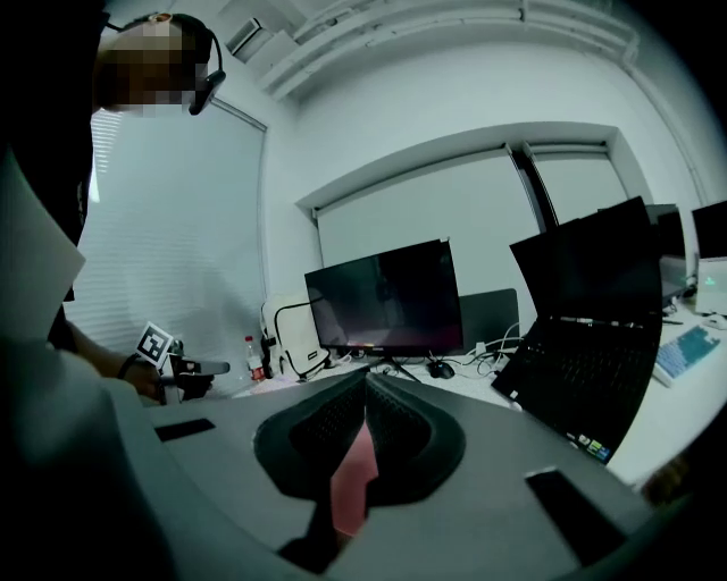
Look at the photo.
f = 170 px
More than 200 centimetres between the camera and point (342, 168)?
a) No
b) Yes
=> a
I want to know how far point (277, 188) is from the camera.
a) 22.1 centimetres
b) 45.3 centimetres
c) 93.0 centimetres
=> c
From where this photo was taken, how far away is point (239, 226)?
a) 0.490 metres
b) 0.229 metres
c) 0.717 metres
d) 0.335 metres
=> c
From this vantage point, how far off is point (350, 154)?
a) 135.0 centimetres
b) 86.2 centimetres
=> b
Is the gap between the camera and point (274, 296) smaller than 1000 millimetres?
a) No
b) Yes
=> b
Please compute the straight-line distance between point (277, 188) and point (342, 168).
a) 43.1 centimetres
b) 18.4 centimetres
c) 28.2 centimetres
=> a
